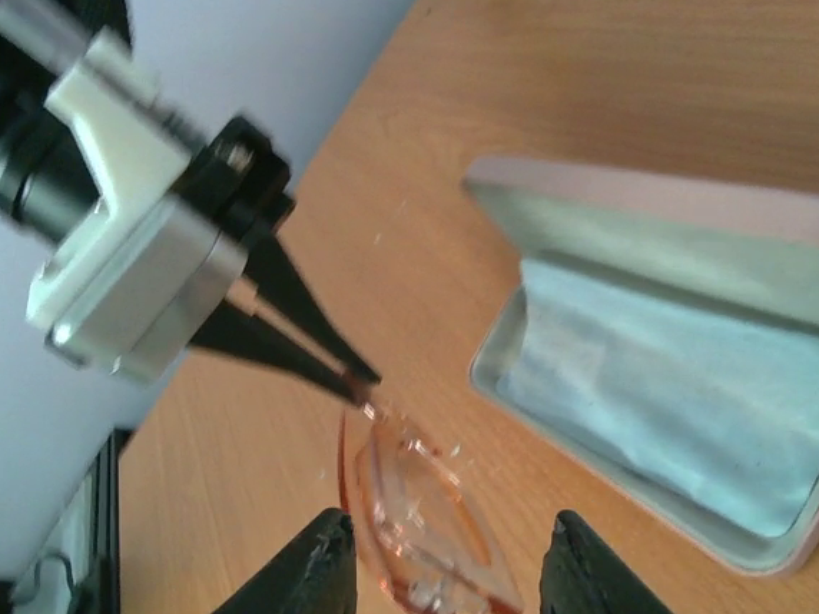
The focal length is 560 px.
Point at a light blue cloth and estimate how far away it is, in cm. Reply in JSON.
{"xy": [718, 405], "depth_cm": 20.3}
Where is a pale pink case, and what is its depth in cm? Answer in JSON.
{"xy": [809, 259], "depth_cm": 13.6}
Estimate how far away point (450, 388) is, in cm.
31.7
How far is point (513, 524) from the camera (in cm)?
25.3
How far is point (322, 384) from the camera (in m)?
0.217
